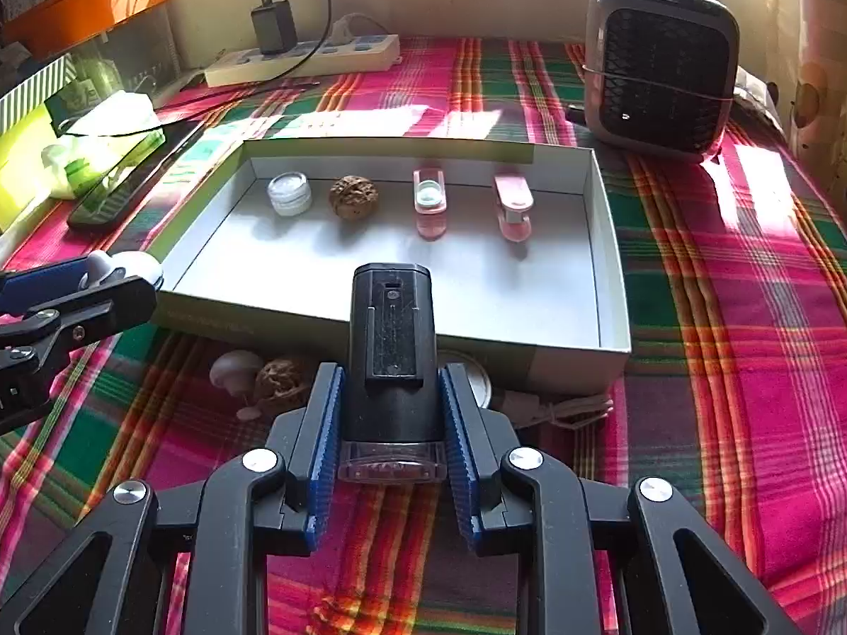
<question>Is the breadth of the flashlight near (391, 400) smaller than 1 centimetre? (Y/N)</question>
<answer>N</answer>
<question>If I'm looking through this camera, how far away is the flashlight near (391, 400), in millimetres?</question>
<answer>105 millimetres</answer>
